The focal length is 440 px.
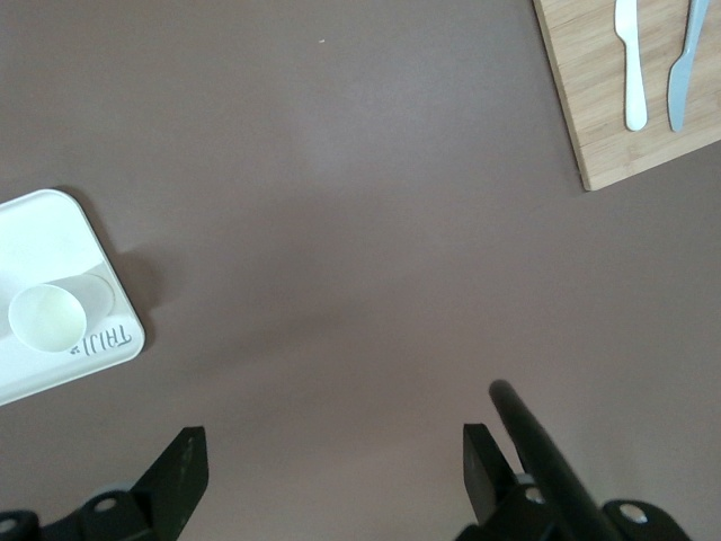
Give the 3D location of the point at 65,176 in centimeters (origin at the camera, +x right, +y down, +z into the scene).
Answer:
(-33.9, -10.9, 49.2)

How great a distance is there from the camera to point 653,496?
645mm

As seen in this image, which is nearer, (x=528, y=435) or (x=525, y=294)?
(x=528, y=435)

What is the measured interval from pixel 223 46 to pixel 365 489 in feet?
1.943

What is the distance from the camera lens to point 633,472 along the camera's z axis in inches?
24.87

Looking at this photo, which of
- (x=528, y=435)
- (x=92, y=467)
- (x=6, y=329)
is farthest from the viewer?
(x=92, y=467)

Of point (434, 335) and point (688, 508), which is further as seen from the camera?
point (688, 508)

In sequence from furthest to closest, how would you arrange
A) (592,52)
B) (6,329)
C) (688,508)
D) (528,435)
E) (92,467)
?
(688,508) > (92,467) > (6,329) > (592,52) > (528,435)

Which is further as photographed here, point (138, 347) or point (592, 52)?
point (138, 347)

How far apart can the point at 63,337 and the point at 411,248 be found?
0.408 m

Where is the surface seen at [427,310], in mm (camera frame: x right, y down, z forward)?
(82, 48, 553)

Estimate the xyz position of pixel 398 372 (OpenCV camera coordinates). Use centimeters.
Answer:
(4.6, 13.1, 57.3)

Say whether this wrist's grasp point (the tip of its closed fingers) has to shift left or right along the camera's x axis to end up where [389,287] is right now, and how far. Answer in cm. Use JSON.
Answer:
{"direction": "right", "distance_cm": 4.4}

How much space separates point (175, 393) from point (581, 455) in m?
0.571

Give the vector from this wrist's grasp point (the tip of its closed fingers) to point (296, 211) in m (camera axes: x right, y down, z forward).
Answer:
(-0.067, -0.132, 0.351)

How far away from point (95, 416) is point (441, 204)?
0.524 m

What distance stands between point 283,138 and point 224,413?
1.184 feet

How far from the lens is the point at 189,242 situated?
0.518m

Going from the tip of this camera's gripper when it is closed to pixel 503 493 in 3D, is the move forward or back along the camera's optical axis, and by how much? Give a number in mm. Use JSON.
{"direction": "back", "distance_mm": 52}

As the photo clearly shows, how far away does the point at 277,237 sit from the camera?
521 mm

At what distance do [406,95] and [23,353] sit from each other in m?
0.565

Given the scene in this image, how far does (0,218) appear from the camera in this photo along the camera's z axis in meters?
0.497

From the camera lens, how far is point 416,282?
1.783 feet

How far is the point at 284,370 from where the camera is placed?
0.564 m

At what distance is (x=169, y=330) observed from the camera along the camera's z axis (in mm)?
544

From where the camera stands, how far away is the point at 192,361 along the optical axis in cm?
55.6

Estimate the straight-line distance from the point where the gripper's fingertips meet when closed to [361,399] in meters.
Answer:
0.430
